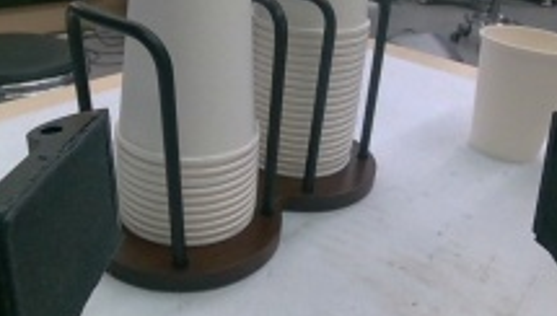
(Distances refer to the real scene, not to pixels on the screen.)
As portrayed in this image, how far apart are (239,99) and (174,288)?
96mm

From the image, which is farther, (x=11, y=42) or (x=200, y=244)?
(x=11, y=42)

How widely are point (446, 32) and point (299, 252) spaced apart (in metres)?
3.174

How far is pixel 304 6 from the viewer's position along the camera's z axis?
1.009 ft

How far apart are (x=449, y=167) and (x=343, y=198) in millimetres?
112

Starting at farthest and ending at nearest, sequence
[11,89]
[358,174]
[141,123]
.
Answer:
[11,89]
[358,174]
[141,123]

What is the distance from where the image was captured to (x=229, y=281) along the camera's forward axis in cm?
28.0

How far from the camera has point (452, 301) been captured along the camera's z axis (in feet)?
0.932

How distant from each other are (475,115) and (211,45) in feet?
0.889

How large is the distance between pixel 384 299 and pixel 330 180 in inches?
3.84

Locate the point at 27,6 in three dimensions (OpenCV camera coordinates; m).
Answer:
(-1.151, -0.696, 2.543)

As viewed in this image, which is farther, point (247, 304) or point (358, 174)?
point (358, 174)

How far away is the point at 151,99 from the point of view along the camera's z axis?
0.255 meters

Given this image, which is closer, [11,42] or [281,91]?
[281,91]

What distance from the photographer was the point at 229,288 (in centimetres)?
27.9

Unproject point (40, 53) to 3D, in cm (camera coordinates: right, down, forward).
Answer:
(-51.7, -22.8, 120.9)

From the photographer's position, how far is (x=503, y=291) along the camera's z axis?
294 mm

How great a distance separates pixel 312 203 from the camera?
1.124 ft

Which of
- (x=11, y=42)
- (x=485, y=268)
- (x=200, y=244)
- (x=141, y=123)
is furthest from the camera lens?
(x=11, y=42)

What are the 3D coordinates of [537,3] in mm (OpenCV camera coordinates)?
(1842, -1098, 3949)

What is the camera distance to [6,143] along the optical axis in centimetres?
38.8

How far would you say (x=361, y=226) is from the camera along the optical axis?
1.102 ft
